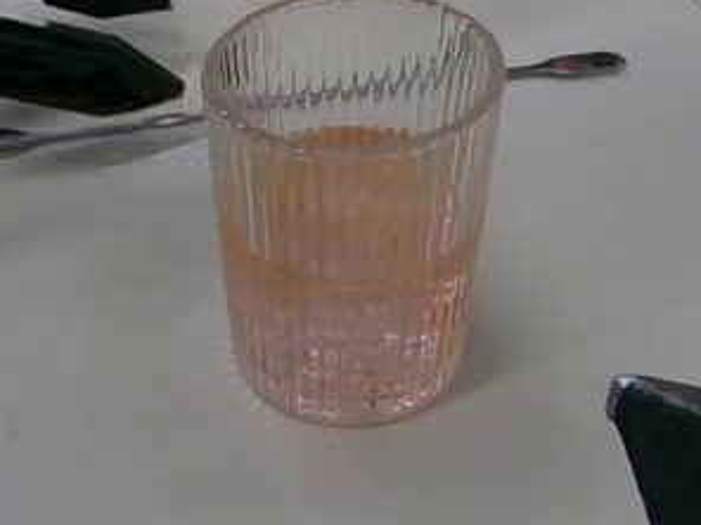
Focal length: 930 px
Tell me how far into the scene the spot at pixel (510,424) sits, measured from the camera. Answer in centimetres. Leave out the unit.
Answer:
25.8
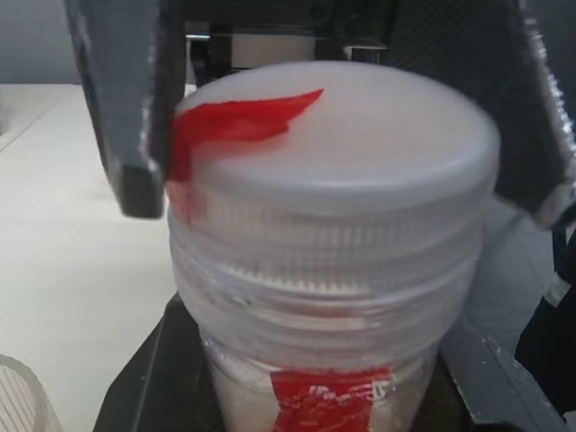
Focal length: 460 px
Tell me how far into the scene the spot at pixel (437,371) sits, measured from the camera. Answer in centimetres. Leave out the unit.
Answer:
6.1
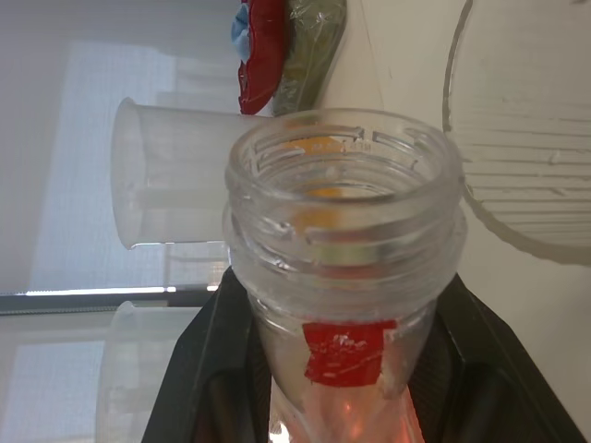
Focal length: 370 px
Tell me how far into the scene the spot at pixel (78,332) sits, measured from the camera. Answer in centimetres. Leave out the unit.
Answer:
75.2
